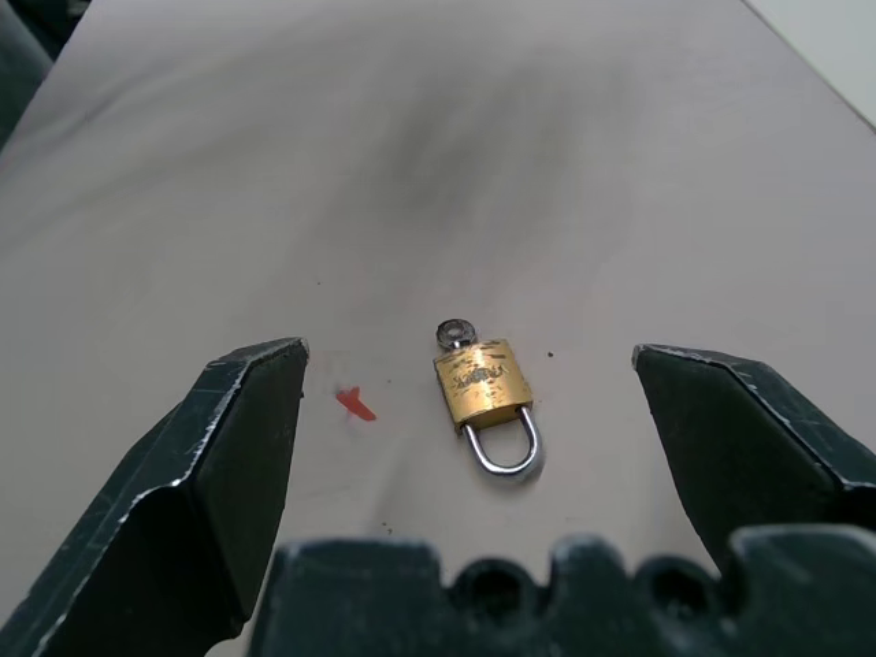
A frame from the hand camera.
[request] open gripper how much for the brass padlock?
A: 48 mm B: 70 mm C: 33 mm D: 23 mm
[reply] D
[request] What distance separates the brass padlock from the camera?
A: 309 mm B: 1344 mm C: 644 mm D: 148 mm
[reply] D
